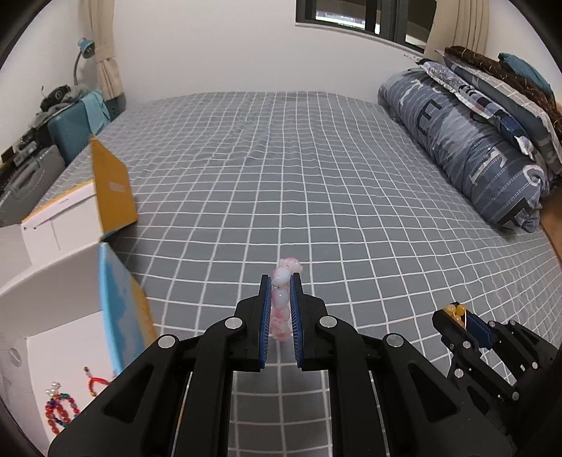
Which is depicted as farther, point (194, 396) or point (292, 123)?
point (292, 123)

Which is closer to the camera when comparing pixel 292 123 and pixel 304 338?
pixel 304 338

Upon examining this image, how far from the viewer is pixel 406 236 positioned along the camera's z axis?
367 mm

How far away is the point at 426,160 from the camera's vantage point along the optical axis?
2.119 ft

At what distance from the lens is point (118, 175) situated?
27.2cm

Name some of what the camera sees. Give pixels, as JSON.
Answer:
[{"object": "open white box", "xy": [52, 306]}, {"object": "pink bead bracelet", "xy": [281, 302]}]

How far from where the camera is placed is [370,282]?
0.29m

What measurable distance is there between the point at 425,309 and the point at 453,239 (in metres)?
0.21

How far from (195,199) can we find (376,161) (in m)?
0.51

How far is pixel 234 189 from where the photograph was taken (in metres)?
0.45

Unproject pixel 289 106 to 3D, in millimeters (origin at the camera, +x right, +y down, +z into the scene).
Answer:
(42, -527, 810)

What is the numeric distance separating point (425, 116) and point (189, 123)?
90.6 cm

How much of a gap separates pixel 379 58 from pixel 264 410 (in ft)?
4.26

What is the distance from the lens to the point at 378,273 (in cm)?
30.6

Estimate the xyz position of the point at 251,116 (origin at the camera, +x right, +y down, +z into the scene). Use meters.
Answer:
(-0.108, -0.448, 0.759)

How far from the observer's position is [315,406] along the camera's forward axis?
0.584 feet

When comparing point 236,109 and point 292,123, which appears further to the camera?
point 236,109

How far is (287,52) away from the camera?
0.76 m
